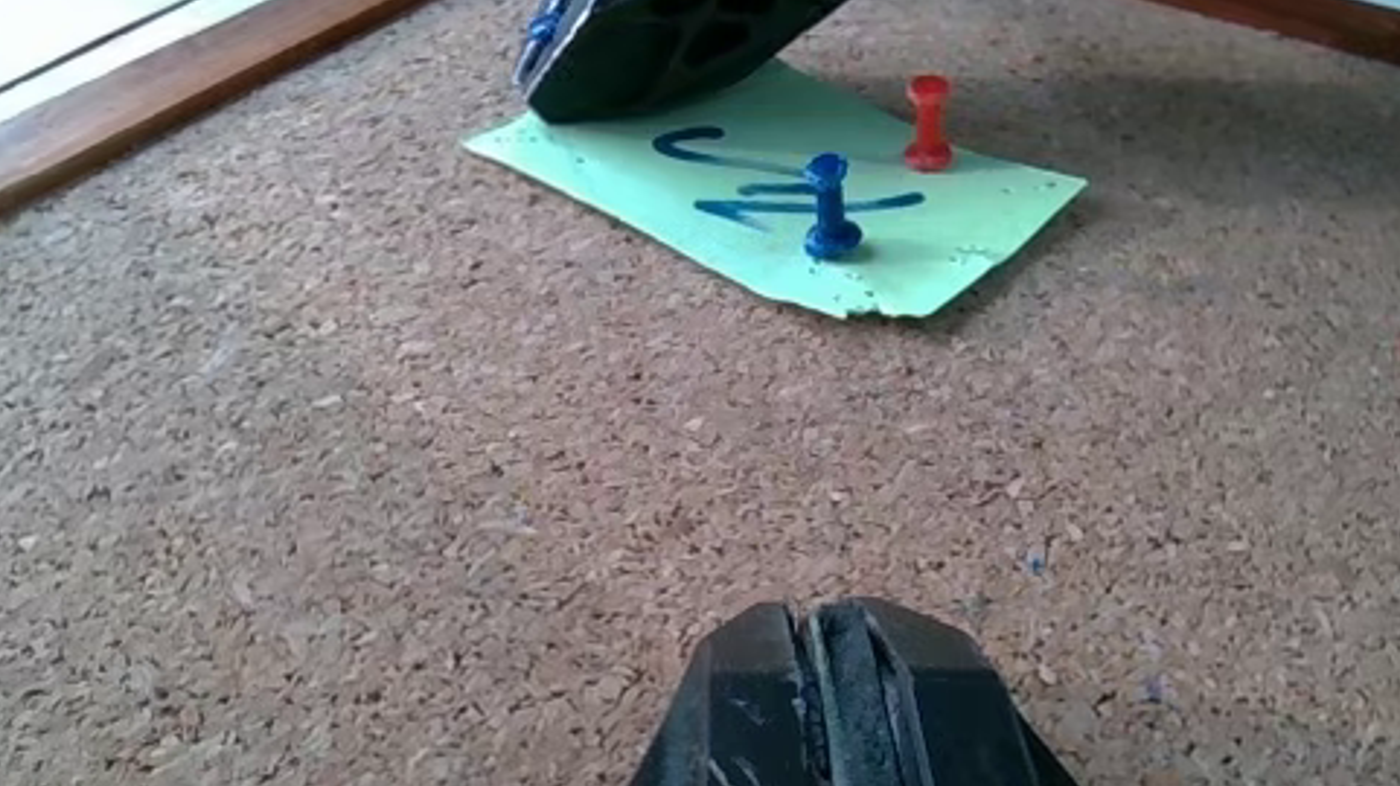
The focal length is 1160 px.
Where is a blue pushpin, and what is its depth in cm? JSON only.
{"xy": [833, 240], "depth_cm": 15.6}
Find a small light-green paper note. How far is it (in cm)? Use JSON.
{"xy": [976, 213], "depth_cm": 16.4}
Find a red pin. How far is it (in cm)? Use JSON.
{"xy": [929, 152], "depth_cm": 17.2}
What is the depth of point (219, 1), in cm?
23.6
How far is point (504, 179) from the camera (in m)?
0.168
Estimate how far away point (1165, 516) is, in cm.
12.6
